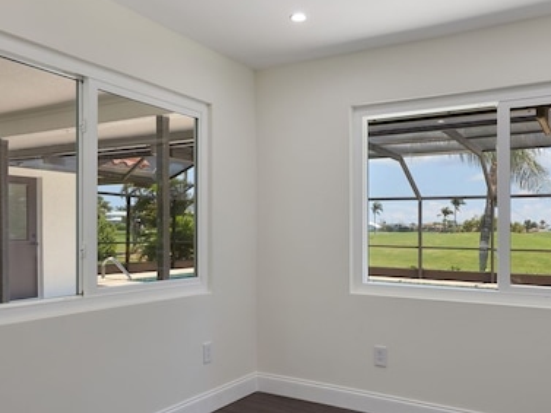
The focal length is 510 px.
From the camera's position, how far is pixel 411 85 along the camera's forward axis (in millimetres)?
3486

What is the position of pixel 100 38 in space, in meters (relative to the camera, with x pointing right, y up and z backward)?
(-0.96, 0.92, -2.82)

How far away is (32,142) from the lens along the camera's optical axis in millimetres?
2609

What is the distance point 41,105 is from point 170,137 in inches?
37.1

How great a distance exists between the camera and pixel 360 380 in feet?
11.7

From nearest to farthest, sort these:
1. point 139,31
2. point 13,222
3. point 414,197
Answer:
point 13,222, point 139,31, point 414,197

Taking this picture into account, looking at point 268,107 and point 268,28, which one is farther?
point 268,107

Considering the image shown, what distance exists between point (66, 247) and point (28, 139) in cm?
59

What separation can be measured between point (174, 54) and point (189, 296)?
1605 mm

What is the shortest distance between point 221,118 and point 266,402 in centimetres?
213

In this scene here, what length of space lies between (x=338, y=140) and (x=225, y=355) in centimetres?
179

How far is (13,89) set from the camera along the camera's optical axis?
254 cm

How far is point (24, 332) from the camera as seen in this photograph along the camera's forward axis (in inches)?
93.5

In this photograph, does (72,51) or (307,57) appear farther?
(307,57)

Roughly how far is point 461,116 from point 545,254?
1059mm

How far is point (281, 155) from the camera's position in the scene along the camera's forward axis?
3.98 metres

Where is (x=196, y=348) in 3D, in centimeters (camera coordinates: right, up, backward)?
(-54, -97, -342)

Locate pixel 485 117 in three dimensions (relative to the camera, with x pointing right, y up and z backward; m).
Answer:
(1.38, 0.58, -3.39)

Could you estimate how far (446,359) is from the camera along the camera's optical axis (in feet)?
10.7

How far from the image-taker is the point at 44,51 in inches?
102

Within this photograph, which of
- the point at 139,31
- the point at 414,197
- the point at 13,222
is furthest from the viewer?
the point at 414,197

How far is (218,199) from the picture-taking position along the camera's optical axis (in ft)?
12.2

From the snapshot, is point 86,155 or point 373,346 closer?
point 86,155
